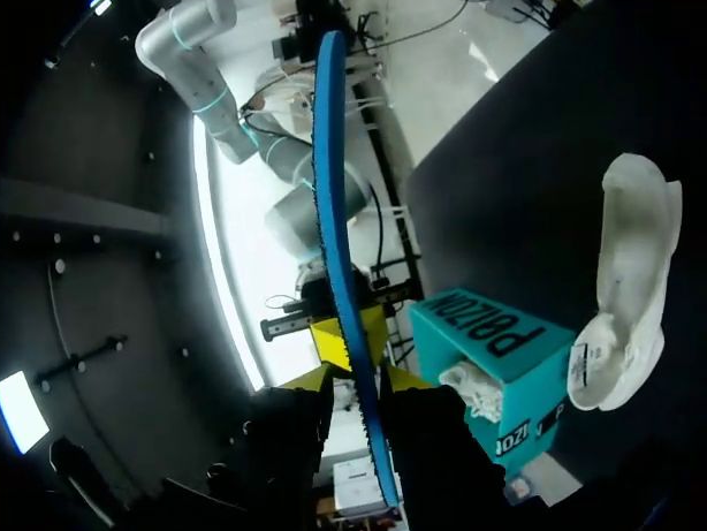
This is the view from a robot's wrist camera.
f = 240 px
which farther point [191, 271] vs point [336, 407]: Point [336, 407]
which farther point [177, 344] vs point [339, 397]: Point [339, 397]
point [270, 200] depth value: 10ft
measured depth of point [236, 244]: 10ft
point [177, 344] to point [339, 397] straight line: 8ft
